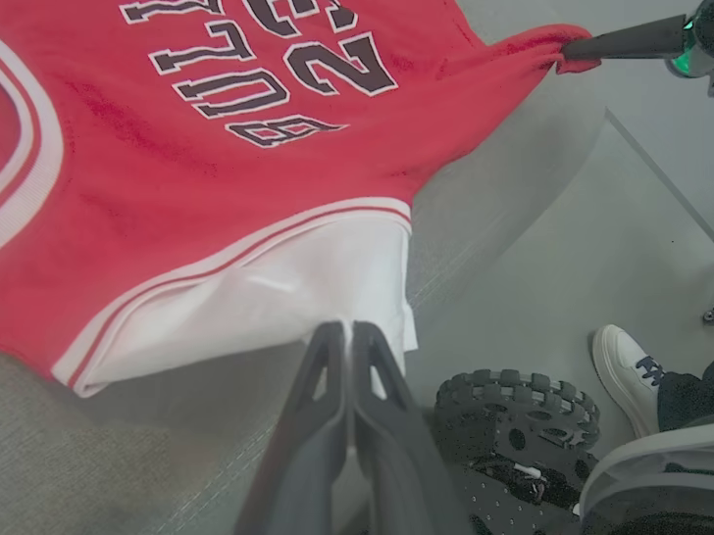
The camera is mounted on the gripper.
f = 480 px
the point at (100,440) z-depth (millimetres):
188
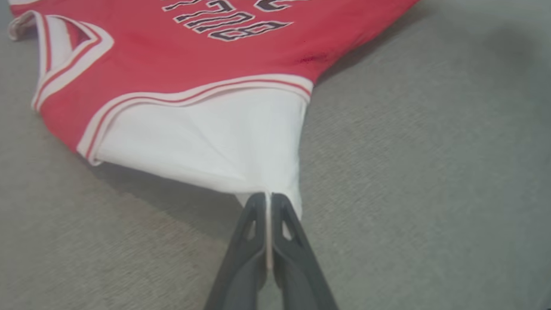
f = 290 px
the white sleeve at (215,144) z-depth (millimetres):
150
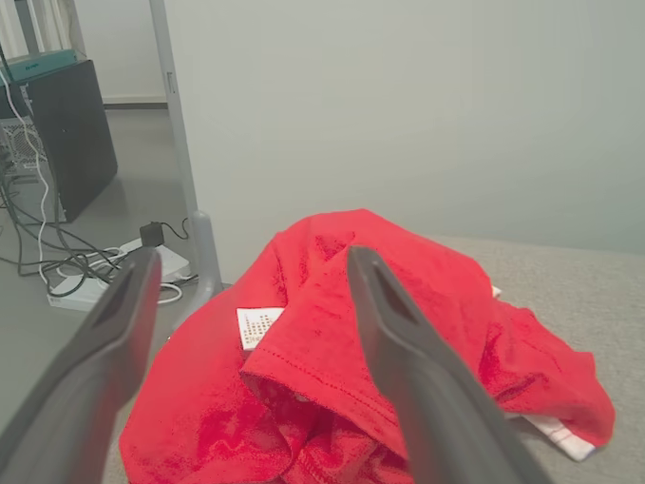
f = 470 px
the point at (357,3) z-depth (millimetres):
621
